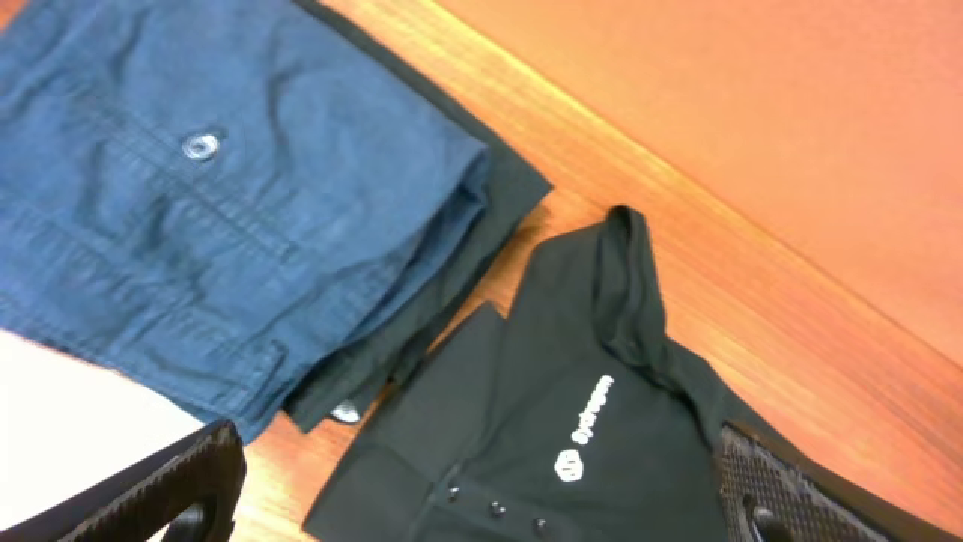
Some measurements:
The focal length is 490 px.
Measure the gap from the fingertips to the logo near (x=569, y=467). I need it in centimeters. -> The gap between the jaw tips and the logo near (x=569, y=467) is about 32.7 cm.
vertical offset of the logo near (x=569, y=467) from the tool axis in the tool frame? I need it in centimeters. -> The up/down offset of the logo near (x=569, y=467) from the tool axis, in the tool frame, is 24.0 cm down.
